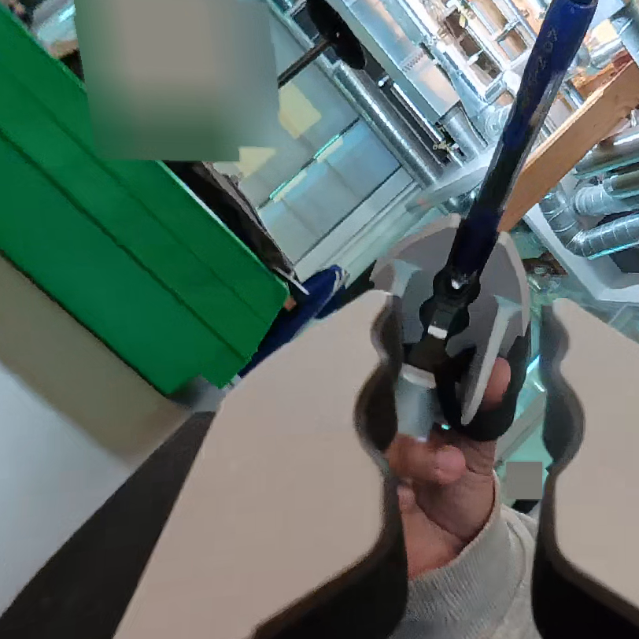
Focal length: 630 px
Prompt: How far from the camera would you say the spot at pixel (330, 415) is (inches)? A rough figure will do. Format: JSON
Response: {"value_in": 4}

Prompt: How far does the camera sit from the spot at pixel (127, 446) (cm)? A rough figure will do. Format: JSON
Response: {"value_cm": 33}

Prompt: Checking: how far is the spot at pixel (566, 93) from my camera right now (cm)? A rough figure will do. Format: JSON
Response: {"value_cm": 394}

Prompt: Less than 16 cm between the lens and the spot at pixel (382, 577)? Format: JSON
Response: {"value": true}

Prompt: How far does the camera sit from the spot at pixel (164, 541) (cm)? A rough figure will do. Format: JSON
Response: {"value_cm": 8}

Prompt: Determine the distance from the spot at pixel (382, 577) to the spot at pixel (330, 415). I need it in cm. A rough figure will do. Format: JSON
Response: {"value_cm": 3}

